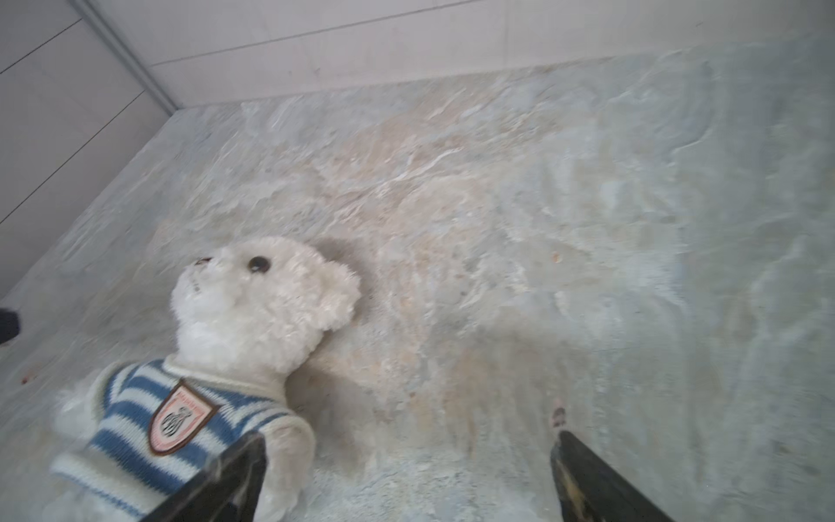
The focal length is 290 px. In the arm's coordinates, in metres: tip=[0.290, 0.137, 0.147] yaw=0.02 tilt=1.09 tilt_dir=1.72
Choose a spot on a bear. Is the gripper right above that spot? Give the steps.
Bear: at (258, 307)
Spot straight below the gripper: (448, 474)
Gap right in the picture: about -0.123 m
Gap up in the picture: about 0.098 m
Picture right, in the arm's axes = (cos(yaw), sin(yaw)) = (cos(0.02), sin(0.02)) = (1.000, 0.020)
Picture up, in the arm's axes = (-sin(yaw), cos(yaw)) = (-0.020, 1.000)
Move = gap right * picture right + gap up * picture up = -0.123 * (1.000, 0.020) + 0.098 * (-0.020, 1.000) = (-0.125, 0.096) m
Goal = tip + move = (0.290, 0.137) + (-0.125, 0.096) = (0.165, 0.233) m
Distance to move = sqrt((-0.125)^2 + 0.096^2) = 0.158 m
Lined up (within 0.02 m)? 0.158 >= 0.02, so no
